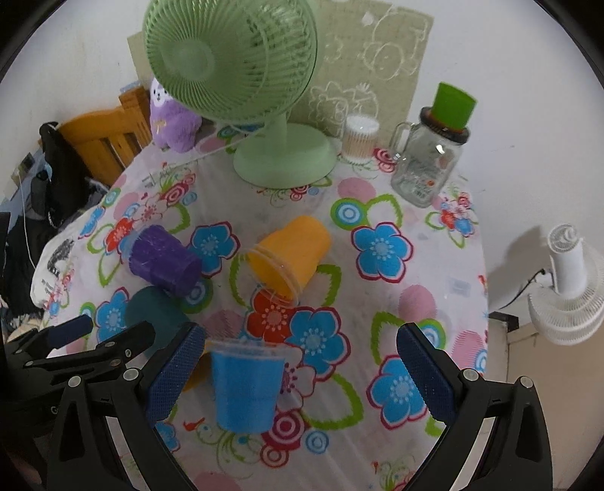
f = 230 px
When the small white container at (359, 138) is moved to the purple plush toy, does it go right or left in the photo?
left
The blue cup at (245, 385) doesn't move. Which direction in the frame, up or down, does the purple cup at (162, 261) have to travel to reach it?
down
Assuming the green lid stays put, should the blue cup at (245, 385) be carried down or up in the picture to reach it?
up
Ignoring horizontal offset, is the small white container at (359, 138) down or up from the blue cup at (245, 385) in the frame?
up
